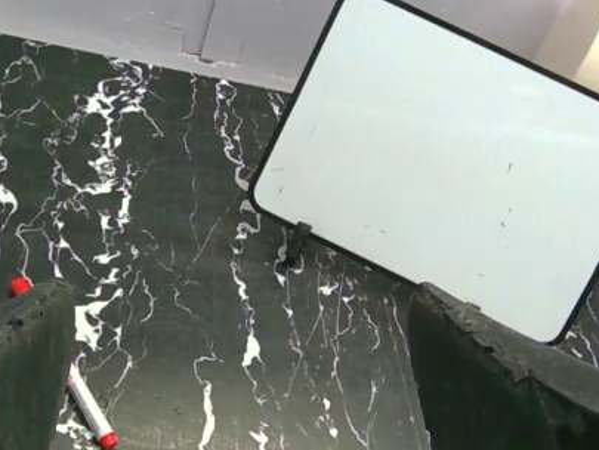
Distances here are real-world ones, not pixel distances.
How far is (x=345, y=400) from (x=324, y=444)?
42 millimetres

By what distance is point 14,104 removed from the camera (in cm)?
58.0

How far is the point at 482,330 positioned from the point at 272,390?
0.380 meters

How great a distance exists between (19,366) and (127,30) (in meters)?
0.652

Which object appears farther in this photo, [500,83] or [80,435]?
[500,83]

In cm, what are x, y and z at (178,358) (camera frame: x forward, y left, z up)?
(46.0, 8.9, -9.7)

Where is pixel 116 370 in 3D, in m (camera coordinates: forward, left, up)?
(0.437, 0.128, -0.101)

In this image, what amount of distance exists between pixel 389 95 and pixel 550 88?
0.130 metres

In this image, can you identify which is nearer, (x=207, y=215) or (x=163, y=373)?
(x=163, y=373)

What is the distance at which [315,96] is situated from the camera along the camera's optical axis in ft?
1.768

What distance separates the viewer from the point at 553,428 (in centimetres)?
8.1

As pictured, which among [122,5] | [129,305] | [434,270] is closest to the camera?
[129,305]

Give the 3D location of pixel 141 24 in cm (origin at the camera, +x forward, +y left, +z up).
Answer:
(69.4, 17.6, 22.2)

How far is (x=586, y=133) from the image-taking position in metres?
0.540

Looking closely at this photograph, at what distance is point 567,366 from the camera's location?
9.5 cm

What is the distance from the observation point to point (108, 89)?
2.112 ft

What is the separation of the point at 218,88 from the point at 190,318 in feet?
1.032

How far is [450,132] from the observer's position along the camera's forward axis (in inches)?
21.29

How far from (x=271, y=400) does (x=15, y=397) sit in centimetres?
37.2

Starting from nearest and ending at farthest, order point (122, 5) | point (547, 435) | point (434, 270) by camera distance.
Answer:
point (547, 435)
point (434, 270)
point (122, 5)

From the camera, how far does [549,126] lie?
0.539 metres

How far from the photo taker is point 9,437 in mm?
103

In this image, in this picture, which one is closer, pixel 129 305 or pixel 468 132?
pixel 129 305
